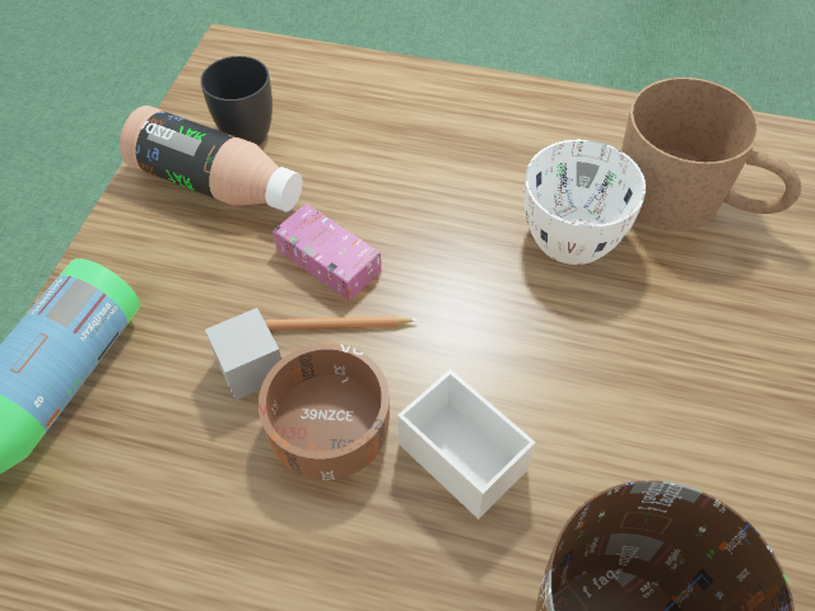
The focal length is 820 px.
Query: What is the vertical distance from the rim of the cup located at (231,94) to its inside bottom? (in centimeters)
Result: 6 centimetres
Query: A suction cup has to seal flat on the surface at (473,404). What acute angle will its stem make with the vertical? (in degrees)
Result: 90°
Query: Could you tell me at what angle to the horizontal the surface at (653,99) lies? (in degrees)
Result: 88°
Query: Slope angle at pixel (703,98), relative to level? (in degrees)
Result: 88°
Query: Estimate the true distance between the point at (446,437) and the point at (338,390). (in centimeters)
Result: 8 centimetres
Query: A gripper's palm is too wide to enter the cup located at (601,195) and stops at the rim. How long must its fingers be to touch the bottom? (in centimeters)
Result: 5 centimetres
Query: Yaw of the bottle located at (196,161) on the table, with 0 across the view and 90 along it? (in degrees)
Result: 26°
